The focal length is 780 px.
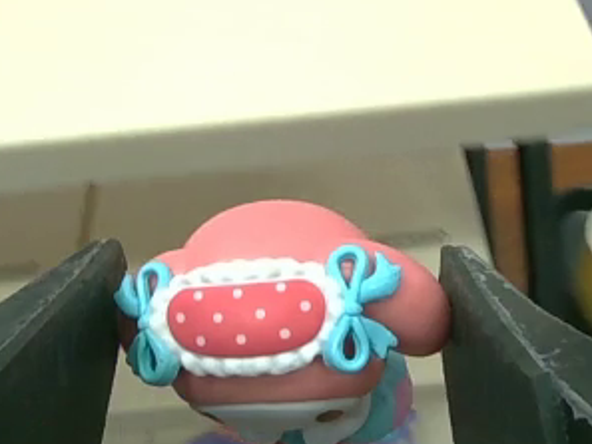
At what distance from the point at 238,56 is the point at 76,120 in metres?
0.054

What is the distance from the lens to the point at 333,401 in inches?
4.77

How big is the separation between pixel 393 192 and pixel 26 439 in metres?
0.381

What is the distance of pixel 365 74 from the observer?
0.238m

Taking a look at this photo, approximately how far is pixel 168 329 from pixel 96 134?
0.130 meters

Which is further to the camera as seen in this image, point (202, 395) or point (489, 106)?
point (489, 106)

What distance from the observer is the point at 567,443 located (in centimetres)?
7.8

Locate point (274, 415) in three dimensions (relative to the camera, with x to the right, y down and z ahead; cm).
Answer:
(-0.3, 2.9, 12.1)

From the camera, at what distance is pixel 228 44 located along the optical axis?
0.253 m

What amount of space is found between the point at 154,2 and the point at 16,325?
0.192 metres

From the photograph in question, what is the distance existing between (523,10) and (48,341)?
19.7cm

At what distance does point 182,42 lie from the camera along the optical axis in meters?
0.255

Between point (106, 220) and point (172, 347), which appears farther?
point (106, 220)

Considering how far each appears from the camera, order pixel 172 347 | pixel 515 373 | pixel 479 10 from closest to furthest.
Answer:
pixel 515 373
pixel 172 347
pixel 479 10

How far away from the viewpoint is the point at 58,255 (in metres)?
0.459

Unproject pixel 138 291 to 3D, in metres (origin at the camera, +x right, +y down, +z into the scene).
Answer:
(-0.025, 0.011, 0.127)

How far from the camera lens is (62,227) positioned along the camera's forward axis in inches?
18.55

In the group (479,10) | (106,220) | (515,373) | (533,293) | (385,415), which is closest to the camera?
(515,373)

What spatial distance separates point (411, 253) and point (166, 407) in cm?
15.3

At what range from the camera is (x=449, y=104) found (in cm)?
23.0

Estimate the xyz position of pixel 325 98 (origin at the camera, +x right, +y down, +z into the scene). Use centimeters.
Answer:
(0.9, -3.8, 23.4)

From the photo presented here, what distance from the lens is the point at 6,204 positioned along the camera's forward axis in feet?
1.595

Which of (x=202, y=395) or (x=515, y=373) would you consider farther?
(x=202, y=395)
